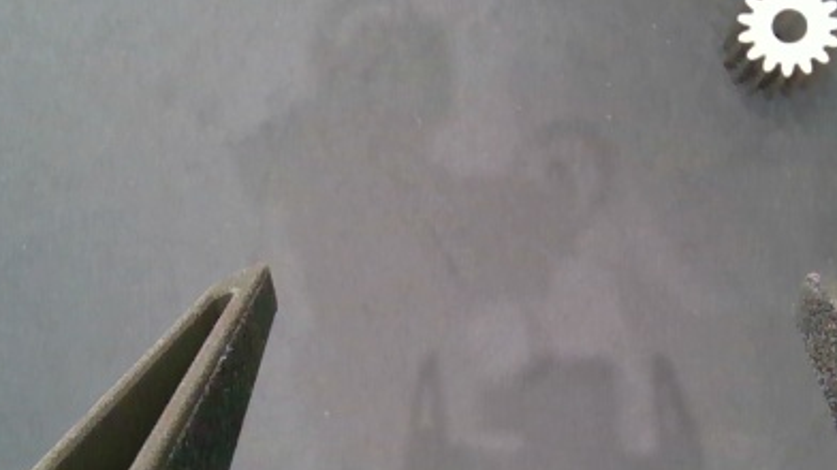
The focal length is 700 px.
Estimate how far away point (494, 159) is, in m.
0.322
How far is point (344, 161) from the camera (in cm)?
32.8
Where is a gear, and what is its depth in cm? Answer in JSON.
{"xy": [784, 41], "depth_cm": 30.3}
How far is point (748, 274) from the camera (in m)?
0.312
